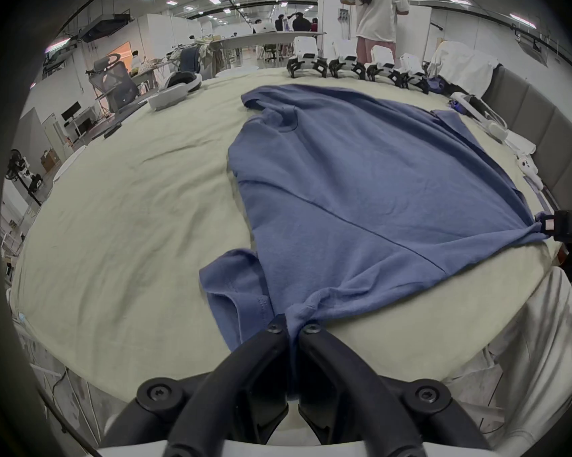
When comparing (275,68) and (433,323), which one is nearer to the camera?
(433,323)

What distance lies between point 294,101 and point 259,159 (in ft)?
0.66

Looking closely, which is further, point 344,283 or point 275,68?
point 275,68

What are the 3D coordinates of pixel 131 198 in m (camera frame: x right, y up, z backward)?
(-0.213, 0.043, -0.205)

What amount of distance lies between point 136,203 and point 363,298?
0.27 metres

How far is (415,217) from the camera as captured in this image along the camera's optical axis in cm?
15.6

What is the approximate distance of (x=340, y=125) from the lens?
27.0cm

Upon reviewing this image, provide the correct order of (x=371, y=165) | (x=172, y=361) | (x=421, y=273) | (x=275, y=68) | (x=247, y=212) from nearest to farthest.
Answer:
(x=172, y=361)
(x=421, y=273)
(x=247, y=212)
(x=371, y=165)
(x=275, y=68)

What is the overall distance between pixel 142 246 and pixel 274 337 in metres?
0.16

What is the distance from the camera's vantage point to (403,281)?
4.64 inches

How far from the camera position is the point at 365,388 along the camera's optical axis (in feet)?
0.15

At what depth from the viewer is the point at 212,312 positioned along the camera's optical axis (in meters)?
0.12

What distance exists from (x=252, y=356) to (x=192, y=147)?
0.30 meters

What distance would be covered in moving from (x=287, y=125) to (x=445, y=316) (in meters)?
0.31

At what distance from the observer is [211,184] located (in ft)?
0.66

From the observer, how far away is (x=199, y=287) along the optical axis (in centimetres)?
13.0

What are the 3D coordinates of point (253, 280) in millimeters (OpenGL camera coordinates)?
(-22, -36, -127)

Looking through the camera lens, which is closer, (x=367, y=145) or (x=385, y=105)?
(x=367, y=145)

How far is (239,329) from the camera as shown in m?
0.10

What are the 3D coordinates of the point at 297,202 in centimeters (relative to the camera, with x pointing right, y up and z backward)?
(1.0, 2.2, -16.1)

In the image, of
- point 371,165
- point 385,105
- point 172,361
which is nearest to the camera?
point 172,361

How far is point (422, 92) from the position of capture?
1.969ft

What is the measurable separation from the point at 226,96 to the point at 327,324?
23.29 inches
